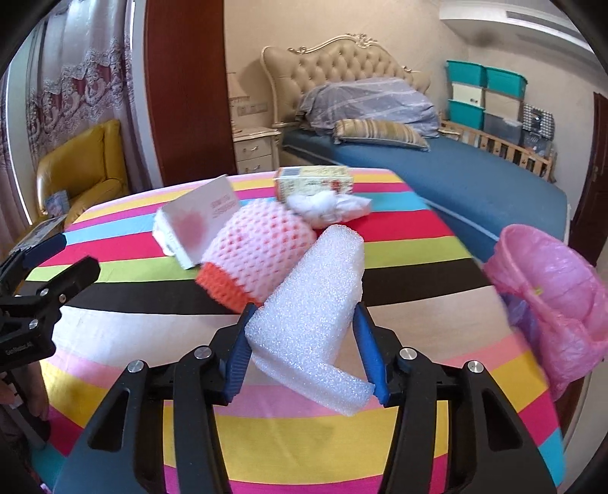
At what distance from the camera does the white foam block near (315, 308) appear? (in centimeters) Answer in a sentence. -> That's 10.5 centimetres.
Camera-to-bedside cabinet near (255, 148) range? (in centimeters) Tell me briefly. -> 152.3 centimetres.
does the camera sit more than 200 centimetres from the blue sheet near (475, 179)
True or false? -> false
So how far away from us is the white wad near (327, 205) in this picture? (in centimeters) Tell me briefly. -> 25.8 centimetres, roughly.
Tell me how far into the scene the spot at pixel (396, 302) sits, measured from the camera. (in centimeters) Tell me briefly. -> Approximately 18.8 centimetres.
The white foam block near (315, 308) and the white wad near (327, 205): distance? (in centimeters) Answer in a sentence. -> I get 17.2 centimetres.
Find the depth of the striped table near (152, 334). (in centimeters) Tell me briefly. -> Estimated at 16.4 centimetres.
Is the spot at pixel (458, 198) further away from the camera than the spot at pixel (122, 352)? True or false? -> true
